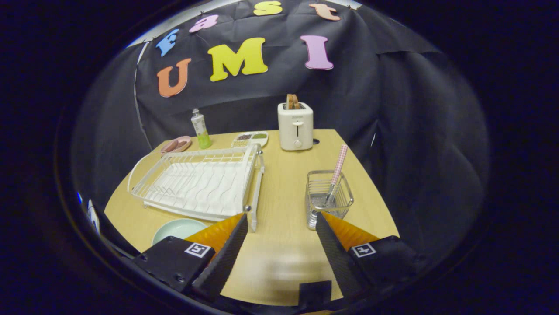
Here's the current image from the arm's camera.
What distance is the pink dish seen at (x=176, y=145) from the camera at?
24.4 inches

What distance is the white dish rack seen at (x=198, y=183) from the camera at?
14.2 inches

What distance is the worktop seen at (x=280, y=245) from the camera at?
8.7 inches

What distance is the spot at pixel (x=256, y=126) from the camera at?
31.5 inches

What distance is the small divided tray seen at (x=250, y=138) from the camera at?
24.3 inches

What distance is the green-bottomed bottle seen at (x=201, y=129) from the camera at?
20.9 inches

